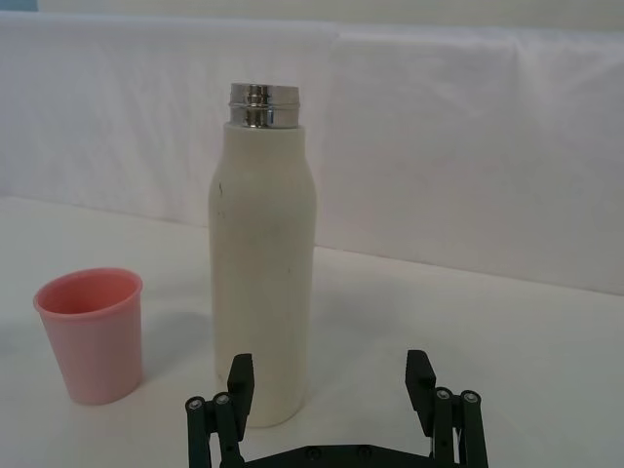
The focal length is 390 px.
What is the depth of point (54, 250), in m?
0.52
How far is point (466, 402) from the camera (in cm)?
14.4
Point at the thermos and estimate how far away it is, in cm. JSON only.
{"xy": [263, 263], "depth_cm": 22.3}
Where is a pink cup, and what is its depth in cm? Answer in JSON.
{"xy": [90, 332], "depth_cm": 25.0}
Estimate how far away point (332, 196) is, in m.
0.54
